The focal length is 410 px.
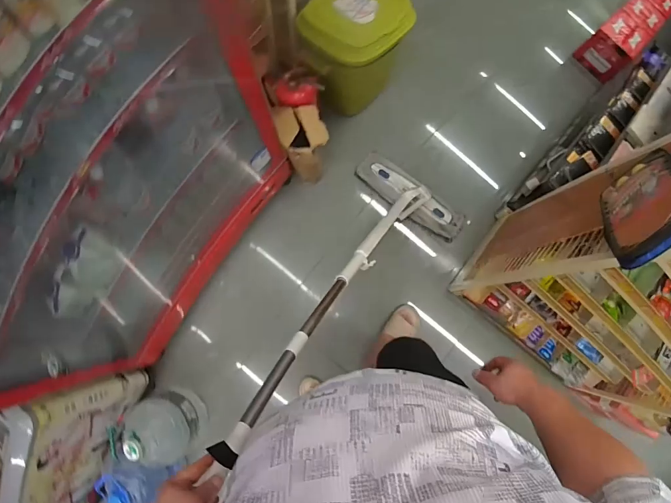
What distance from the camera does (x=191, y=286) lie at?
1.547 metres

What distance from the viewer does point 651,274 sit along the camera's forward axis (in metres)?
0.639

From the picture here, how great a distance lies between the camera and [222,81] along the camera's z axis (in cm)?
88.6

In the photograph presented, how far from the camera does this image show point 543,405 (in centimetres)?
51.7

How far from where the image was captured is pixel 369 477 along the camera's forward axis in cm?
27.3

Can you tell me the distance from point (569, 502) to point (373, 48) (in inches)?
46.47

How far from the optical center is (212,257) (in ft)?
4.976

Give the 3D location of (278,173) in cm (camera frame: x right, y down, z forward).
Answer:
(-21.2, -27.3, 142.6)

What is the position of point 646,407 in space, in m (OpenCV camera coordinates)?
(1.000, 0.503, 0.975)

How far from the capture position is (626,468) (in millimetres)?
370

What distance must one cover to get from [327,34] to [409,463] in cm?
119.1

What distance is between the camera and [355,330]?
59.99 inches

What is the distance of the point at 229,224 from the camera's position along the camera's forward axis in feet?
4.687

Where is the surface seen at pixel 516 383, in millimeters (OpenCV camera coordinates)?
(287, 213, 584)

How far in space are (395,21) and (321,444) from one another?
1177 millimetres

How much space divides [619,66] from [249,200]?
5.874 feet
